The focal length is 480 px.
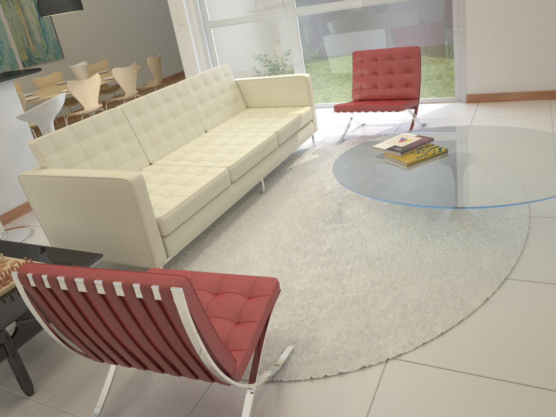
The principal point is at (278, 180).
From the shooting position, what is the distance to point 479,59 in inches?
205

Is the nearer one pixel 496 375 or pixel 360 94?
pixel 496 375

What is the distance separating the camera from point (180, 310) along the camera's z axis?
1434 mm

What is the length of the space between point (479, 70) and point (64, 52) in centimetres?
682

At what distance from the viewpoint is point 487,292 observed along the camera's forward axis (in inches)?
93.4

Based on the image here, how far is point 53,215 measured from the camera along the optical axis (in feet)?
10.0

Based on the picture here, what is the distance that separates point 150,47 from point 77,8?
3.61 m

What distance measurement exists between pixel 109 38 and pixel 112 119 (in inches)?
257

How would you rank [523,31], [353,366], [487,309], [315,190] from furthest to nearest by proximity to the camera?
[523,31] > [315,190] > [487,309] > [353,366]

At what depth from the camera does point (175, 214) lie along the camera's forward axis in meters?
2.91

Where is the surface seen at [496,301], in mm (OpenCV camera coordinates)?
(1052, 585, 2315)

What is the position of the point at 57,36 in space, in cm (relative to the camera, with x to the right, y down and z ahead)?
(-380, -247, 827)

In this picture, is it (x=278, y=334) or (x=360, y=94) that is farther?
(x=360, y=94)

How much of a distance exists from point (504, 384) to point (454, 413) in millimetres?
249

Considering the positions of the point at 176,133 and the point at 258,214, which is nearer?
the point at 258,214

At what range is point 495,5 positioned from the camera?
16.2 feet

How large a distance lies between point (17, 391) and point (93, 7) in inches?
322

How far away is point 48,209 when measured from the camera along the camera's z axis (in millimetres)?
3049

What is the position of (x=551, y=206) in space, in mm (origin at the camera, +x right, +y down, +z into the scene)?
(1733, 168, 3048)

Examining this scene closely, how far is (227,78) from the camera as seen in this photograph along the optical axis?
485cm

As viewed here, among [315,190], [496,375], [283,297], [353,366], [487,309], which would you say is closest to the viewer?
[496,375]

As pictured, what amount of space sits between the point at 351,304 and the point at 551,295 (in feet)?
3.11

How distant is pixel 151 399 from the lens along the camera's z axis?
2102mm
